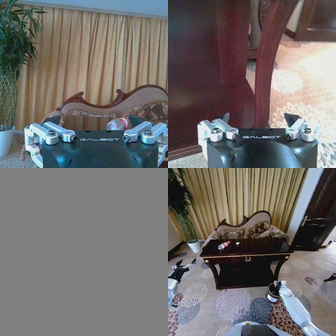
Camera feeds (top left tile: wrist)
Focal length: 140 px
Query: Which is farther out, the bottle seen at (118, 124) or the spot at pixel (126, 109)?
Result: the spot at pixel (126, 109)
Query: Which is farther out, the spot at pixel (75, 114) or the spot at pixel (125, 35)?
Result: the spot at pixel (125, 35)
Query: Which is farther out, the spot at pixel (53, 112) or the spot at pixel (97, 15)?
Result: the spot at pixel (97, 15)
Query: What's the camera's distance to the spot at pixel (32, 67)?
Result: approx. 2.63 meters
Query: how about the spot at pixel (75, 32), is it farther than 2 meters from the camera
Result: yep
